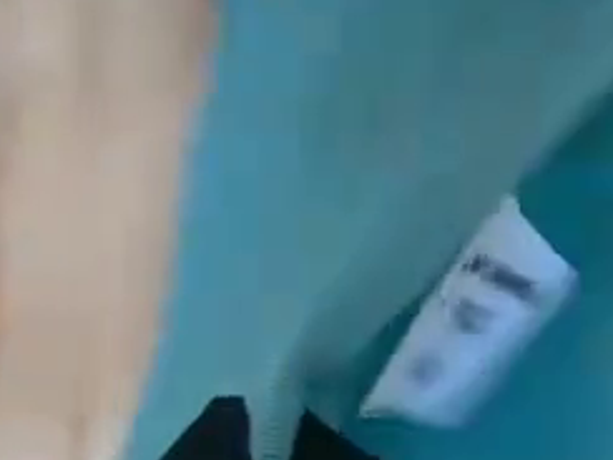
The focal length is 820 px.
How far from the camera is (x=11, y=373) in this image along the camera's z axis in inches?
9.95

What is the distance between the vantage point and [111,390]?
0.743 feet

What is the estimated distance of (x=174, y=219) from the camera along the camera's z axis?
0.225m

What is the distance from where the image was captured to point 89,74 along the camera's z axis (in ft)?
0.834

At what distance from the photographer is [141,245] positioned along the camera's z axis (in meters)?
0.230

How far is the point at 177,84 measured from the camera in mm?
233

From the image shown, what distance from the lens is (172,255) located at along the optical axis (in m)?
0.224

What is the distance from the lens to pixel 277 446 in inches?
3.45

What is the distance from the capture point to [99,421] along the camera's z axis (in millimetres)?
227
